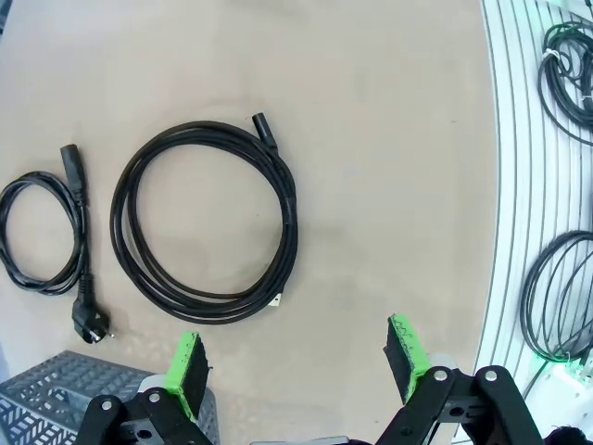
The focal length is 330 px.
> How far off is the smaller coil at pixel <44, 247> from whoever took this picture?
29.0 cm
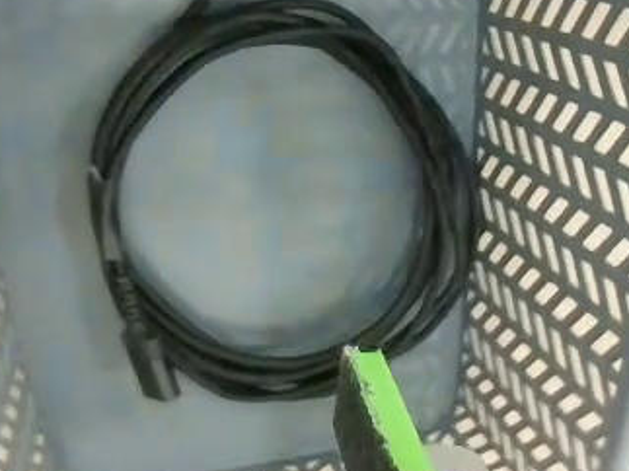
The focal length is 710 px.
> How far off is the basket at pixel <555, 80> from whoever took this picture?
22.5 cm
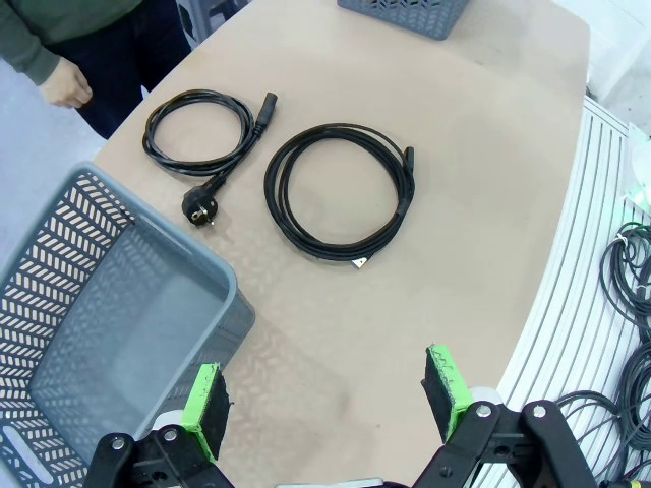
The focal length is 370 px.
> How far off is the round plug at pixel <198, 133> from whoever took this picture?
44.2 cm
